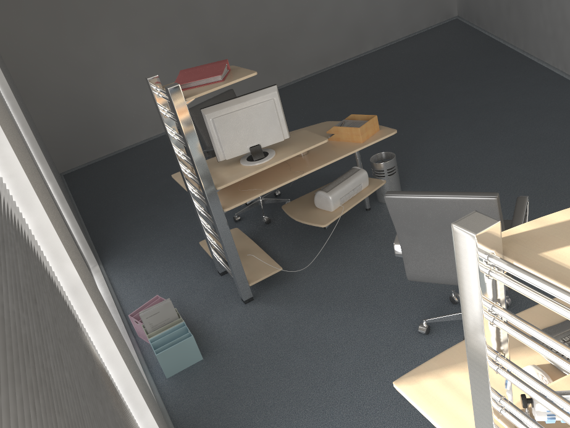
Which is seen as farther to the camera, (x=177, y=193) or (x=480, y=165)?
(x=177, y=193)

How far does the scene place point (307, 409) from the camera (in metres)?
2.86

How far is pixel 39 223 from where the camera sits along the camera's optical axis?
67.0 inches

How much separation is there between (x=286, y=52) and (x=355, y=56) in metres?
1.25

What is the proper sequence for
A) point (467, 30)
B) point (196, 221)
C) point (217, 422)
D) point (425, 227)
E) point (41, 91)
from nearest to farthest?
point (425, 227)
point (217, 422)
point (196, 221)
point (41, 91)
point (467, 30)

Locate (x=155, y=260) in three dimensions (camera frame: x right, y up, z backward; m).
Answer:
(-1.10, -0.40, -4.66)

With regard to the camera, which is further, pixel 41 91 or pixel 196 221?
pixel 41 91

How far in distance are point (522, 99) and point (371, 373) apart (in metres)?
3.98

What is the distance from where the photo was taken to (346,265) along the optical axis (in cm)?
391

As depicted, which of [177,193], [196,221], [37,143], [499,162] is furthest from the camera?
[177,193]

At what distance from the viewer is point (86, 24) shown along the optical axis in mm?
6918

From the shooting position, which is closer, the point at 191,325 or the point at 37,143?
the point at 191,325

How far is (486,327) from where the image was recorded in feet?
4.14

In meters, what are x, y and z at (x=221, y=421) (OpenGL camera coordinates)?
(-0.34, -1.12, -2.93)

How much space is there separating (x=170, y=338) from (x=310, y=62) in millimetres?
6087

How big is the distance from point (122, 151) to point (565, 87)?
217 inches

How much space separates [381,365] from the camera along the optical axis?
300cm

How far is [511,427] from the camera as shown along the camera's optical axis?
1.46 meters

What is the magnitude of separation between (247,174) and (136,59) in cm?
459

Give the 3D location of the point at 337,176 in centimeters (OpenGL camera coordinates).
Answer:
(50, 35, -520)

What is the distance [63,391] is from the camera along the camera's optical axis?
1.00 metres

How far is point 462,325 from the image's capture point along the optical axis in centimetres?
312

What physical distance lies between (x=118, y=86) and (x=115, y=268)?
3.50m
